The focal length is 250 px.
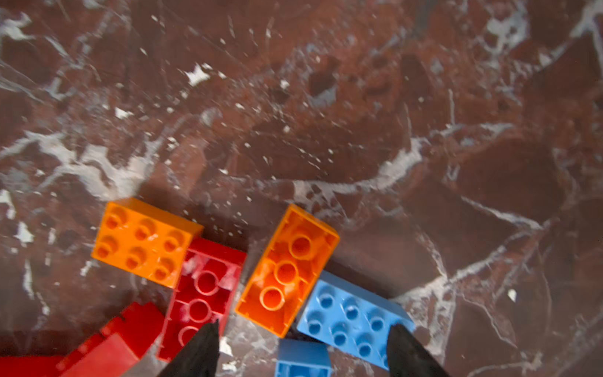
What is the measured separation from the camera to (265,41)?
14.9cm

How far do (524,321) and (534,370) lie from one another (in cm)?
3.6

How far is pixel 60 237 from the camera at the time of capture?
154 millimetres

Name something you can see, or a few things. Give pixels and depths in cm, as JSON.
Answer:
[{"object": "upturned orange brick", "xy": [286, 272], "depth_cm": 14.3}]

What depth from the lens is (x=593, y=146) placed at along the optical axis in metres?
0.16

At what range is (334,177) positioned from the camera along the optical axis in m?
0.16

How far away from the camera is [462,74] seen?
0.510 feet

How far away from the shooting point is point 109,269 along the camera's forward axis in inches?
6.18

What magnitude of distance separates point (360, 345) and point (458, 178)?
0.374ft

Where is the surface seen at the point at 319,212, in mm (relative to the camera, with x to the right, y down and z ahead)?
(11, 14, 160)

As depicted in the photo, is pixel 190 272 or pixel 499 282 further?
pixel 499 282

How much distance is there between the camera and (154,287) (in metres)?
0.16

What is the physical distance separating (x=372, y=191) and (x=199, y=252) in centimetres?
10.8

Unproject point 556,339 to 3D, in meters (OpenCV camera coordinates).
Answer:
(0.177, 0.098, 0.173)

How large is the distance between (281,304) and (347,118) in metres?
0.11

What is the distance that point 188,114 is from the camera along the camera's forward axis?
0.15 metres
